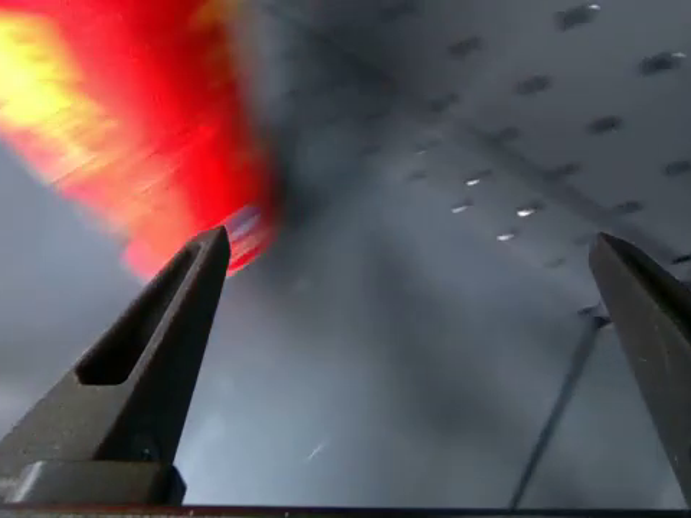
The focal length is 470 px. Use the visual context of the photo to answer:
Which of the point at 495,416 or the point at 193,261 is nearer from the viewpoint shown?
the point at 193,261

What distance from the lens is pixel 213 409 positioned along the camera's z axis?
205mm

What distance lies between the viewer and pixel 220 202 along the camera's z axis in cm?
18.5

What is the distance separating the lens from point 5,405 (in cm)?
20.5

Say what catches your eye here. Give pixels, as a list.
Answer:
- red can (123, 117)

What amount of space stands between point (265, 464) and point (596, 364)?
15.3 cm

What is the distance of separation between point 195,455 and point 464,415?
114mm

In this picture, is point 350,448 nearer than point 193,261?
No

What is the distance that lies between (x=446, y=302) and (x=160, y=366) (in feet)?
0.52

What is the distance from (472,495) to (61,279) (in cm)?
20.7

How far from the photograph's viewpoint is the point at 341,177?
0.763 feet

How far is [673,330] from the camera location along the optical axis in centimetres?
8.2

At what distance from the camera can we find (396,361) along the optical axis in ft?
0.69

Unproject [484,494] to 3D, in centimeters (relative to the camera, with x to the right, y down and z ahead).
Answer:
(5.7, 9.7, 19.1)

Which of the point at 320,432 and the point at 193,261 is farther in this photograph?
the point at 320,432

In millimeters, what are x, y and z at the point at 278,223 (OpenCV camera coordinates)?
(-33, -17, 236)

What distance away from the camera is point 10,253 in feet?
0.76

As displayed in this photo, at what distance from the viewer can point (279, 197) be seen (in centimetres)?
23.9
